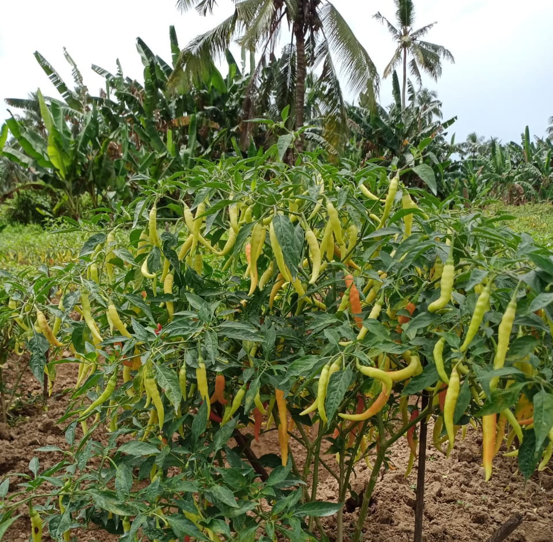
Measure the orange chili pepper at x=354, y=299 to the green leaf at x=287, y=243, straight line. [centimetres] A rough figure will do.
17cm
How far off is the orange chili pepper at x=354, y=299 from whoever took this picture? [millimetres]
Roughly 1338mm.
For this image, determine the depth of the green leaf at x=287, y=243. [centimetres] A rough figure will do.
Its depth is about 125cm.
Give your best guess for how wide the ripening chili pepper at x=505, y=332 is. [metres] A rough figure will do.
Something like 0.02m.
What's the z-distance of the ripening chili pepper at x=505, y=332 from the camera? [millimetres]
1095mm, roughly.
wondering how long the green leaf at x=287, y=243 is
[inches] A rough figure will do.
4in end to end.
